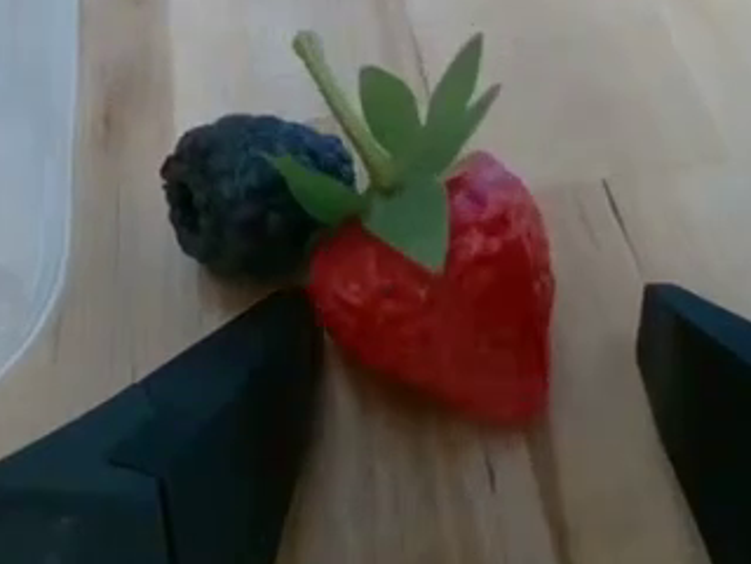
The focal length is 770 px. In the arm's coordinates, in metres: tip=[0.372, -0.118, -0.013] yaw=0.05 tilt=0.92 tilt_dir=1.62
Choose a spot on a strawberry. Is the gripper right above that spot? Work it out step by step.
Strawberry: at (435, 285)
Spot straight below the gripper: (487, 319)
Error right in the image: about -0.008 m
Error up in the image: about -0.002 m
Image right, in the arm's axes = (cos(yaw), sin(yaw)) = (cos(0.05), sin(0.05)) = (0.999, 0.050)
Image up, in the arm's axes = (-sin(yaw), cos(yaw)) = (-0.050, 0.999)
Move = error right * image right + error up * image up = -0.008 * (0.999, 0.050) + (-0.002) * (-0.050, 0.999) = (-0.008, -0.002) m
Goal = tip + move = (0.372, -0.118) + (-0.008, -0.002) = (0.364, -0.120) m
Length of the move = sqrt((-0.008)^2 + (-0.002)^2) = 0.008 m
Lined up (within 0.02 m)? 0.008 < 0.02, so yes
